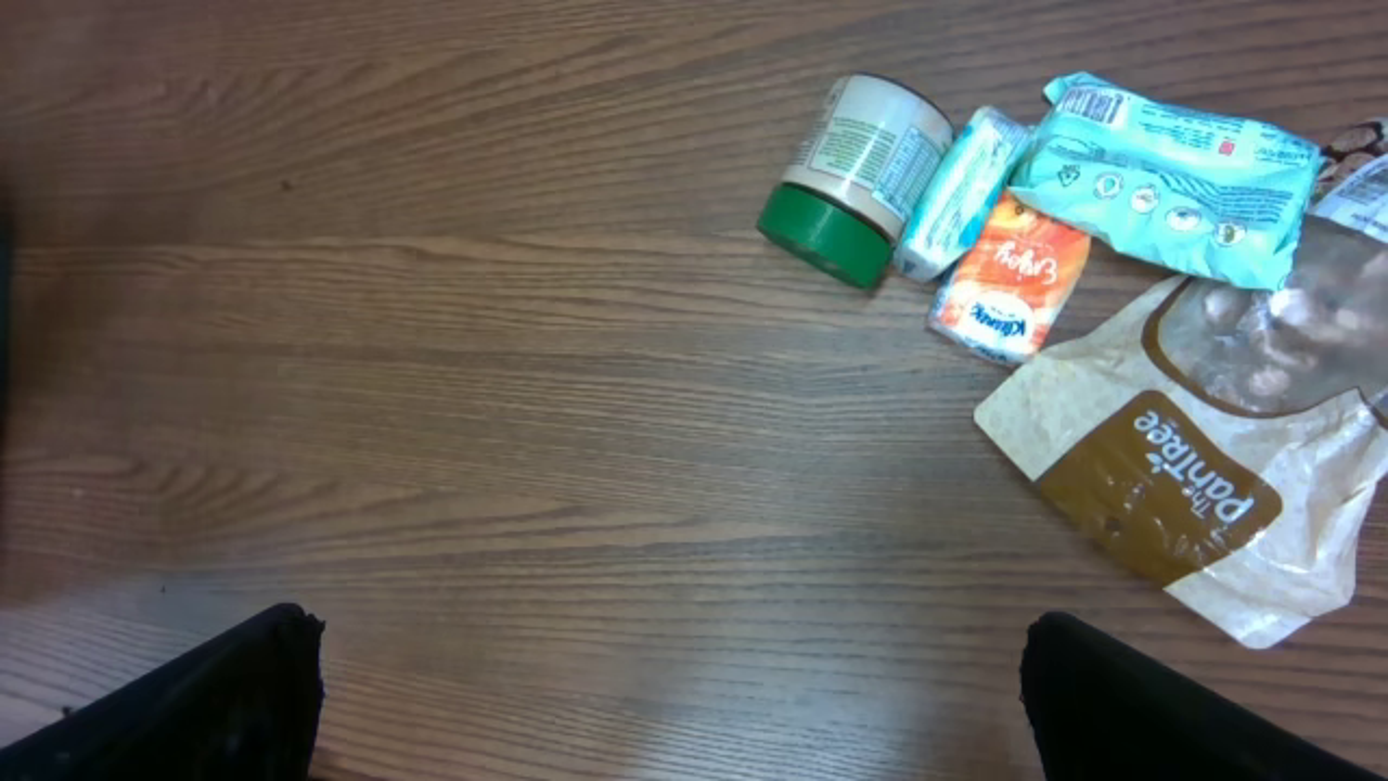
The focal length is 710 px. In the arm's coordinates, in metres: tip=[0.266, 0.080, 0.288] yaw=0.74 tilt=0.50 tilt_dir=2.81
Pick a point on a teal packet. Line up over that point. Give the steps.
Teal packet: pixel (1178, 181)
Going straight down, the gripper lands at: (831, 456)
Error right in the picture ≈ 0.151 m
Error up in the picture ≈ 0.127 m
Picture right, in the arm's axes = (cos(yaw), sin(yaw)) = (cos(0.74), sin(0.74)) = (0.738, 0.674)
Picture up, in the arm's axes = (-sin(yaw), cos(yaw)) = (-0.674, 0.738)
Move = error right × picture right + error up × picture up = 0.151 × (0.738, 0.674) + 0.127 × (-0.674, 0.738) = (0.026, 0.196) m
Goal = tip + move = (0.266, 0.080) + (0.026, 0.196) = (0.292, 0.276) m
Distance to move = √(0.026² + 0.196²) = 0.198 m
Already lined up (within 0.02 m)? 0.198 ≥ 0.02, so no
